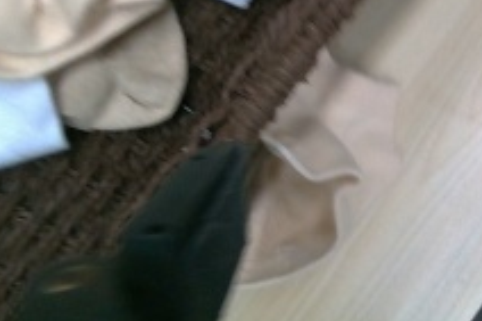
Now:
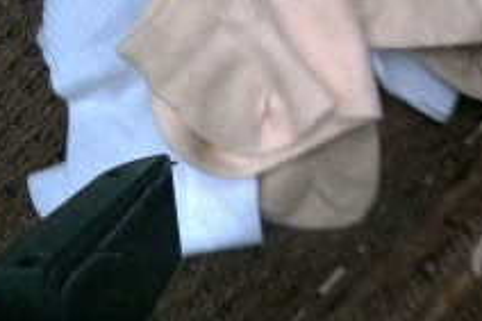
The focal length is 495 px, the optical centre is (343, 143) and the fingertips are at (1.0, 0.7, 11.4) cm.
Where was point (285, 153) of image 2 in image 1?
[70, 51]
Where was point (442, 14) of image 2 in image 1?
out of view
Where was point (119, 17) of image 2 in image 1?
out of view
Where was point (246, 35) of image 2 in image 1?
out of view
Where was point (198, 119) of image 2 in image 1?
out of view
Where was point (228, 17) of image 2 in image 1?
out of view
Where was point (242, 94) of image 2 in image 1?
out of view
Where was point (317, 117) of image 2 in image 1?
[85, 4]
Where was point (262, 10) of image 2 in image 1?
out of view
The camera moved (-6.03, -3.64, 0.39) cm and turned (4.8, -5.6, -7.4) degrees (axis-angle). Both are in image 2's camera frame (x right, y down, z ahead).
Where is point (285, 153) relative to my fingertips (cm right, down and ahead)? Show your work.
Match in image 1: (70, 51)
Lens distortion: small
Corrected for the turn = (70, 51) rotated by (-4.8, 5.6, 7.4) degrees = (144, 67)
Parallax in x = 144 − 285 = -141 px
Pixels from centre = 144 − 343 = -199 px
Depth = (focal length × move right − pixels from centre × move ahead) / parallax = (495 × (-6.03) − (-199) × 0.39) / (-141) = (-2984.85 − (-77.61)) / (-141) = -2907.24 / (-141) = 20.6 cm
Right of the camera = (x − centre x) × depth / focal length = (285 − 343) × 20.6 / 495 = -2.4 cm
Down from the camera = (y − centre y) × depth / focal length = (153 − 143) × 20.6 / 495 = 0.4 cm
From the fingertips = (right, down, depth) − fingertips = (-2.4, 0.4, 20.6) − (1.0, 0.7, 11.4) = (-3.4, -0.3, 9.2) cm
If I closed now, would that point be between the fingertips? no
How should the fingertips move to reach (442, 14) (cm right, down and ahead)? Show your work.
Match in image 1: out of view, so can't triangulate
Depth ≈ 20.1 cm
Right of the camera = (x − centre x) × depth / focal length = (442 − 343) × 20.1 / 495 = 4.0 cm
Down from the camera = (y − centre y) × depth / focal length = (14 − 143) × 20.1 / 495 = -5.2 cm
From the fingertips = (right, down, depth) − fingertips = (4.0, -5.2, 20.1) − (1.0, 0.7, 11.4) = (3.0, -5.9, 8.7) cm
If I closed now, would that point be between the fingertips? no
